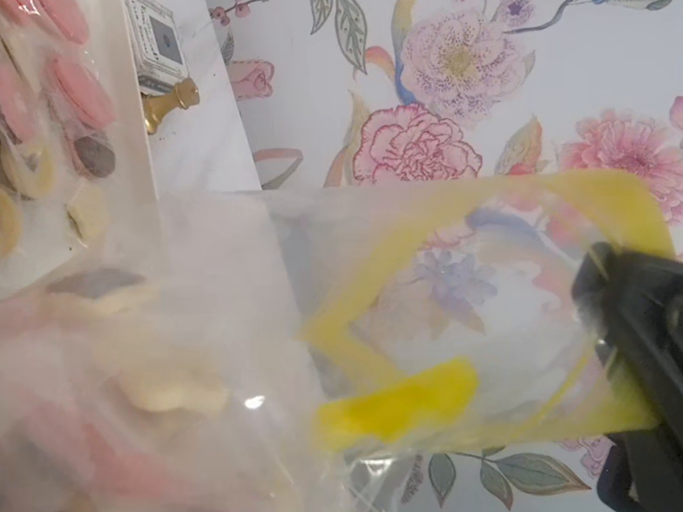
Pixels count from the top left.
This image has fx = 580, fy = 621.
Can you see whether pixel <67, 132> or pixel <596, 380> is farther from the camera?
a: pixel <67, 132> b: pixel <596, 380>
a
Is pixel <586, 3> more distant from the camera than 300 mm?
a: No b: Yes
b
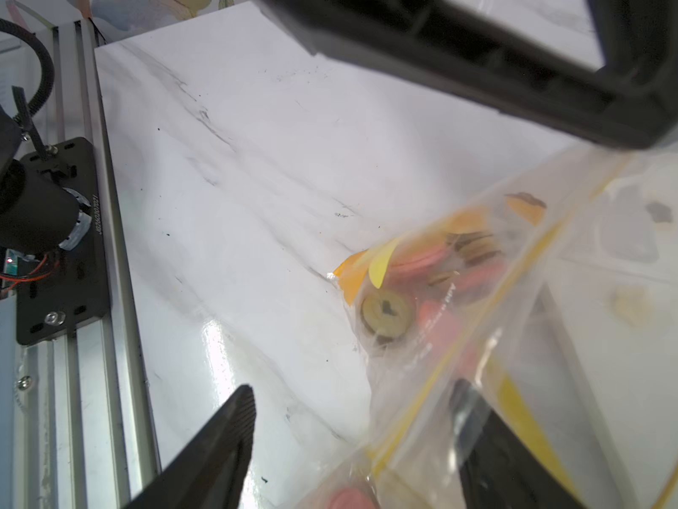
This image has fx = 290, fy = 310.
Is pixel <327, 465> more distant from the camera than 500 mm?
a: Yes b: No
b
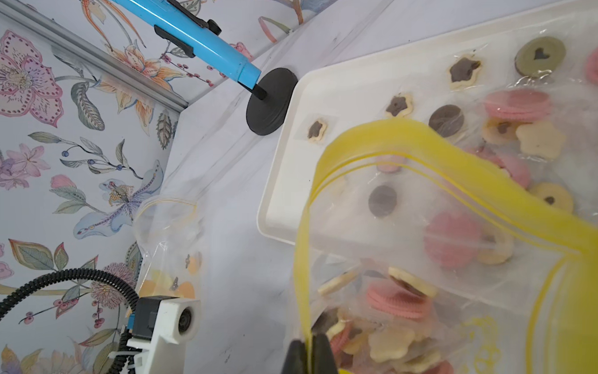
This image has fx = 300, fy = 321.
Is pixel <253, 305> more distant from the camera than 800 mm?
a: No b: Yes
a
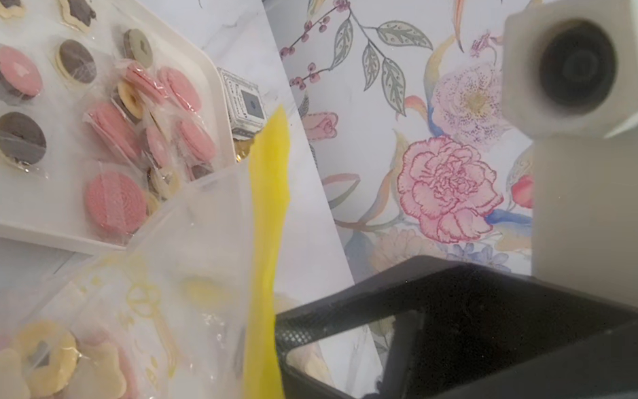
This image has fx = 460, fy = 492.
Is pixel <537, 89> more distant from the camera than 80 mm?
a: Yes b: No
a
